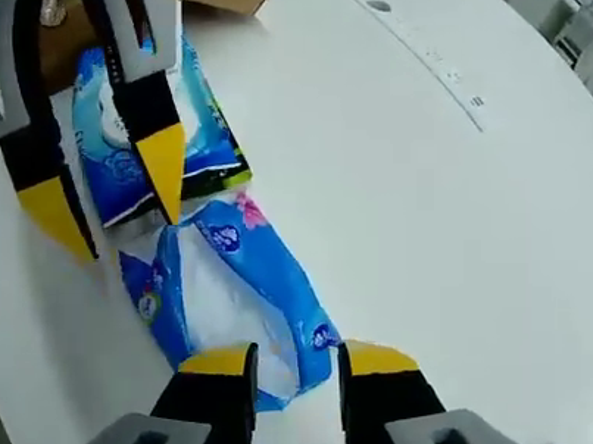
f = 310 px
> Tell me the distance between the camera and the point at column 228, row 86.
Estimated at 27 centimetres.
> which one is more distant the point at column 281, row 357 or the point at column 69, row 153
I'd go with the point at column 69, row 153.
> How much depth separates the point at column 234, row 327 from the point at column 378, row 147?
Roughly 13 centimetres.
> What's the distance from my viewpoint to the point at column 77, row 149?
Looks like 22 centimetres.
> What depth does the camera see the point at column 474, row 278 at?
Its depth is about 23 centimetres.
